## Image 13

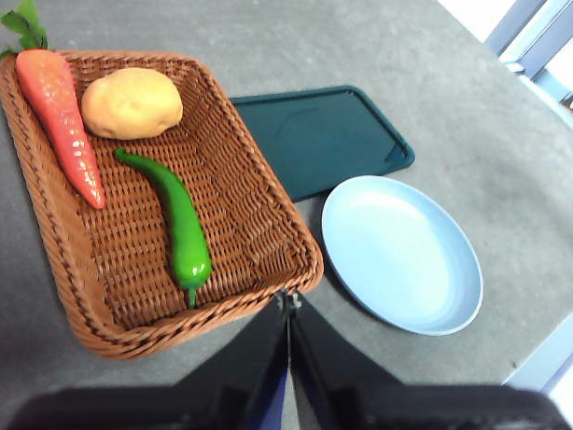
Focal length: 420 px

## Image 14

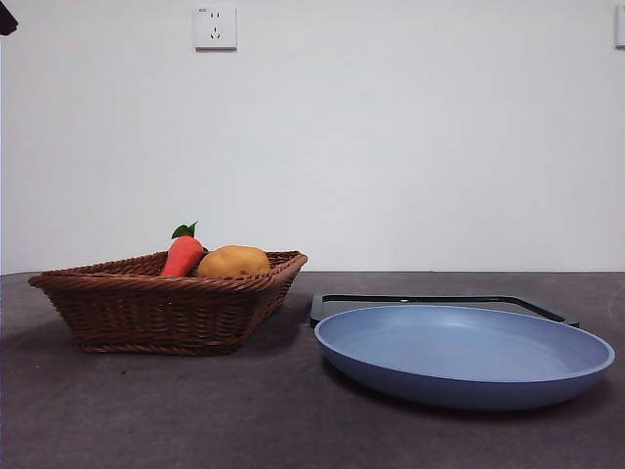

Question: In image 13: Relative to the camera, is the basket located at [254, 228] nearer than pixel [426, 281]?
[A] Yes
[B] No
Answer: A

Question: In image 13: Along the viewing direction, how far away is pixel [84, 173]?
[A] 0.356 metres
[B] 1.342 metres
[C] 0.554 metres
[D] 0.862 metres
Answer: A

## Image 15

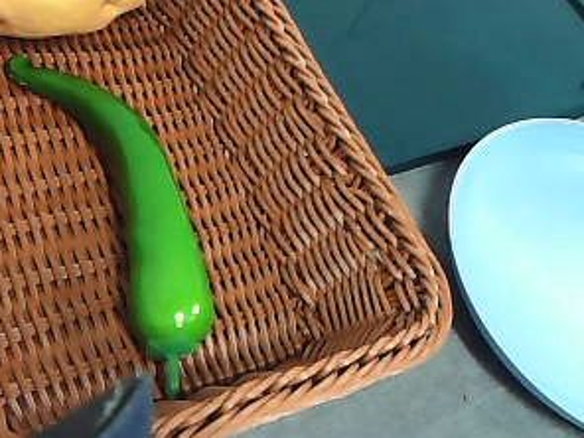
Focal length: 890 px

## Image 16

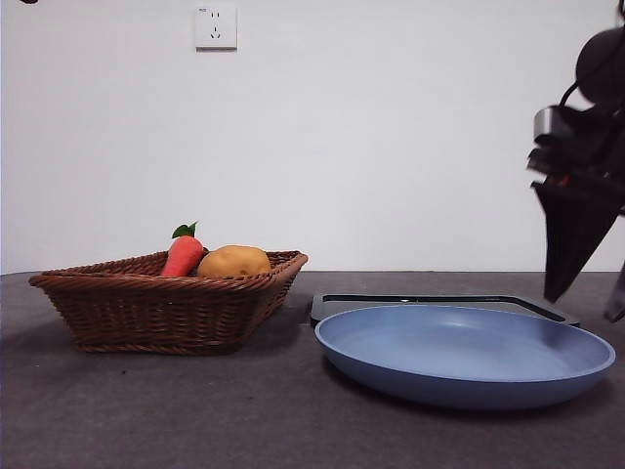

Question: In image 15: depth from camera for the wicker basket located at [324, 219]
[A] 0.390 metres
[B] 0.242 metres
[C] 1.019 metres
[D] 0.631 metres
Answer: A

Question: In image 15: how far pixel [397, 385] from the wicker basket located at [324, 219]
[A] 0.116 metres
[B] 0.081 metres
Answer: B

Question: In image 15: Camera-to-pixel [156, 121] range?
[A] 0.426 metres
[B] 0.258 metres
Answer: A

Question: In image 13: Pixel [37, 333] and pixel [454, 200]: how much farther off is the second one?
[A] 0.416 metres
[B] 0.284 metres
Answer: B

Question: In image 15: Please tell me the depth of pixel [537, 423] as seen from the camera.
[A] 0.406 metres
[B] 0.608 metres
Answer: A

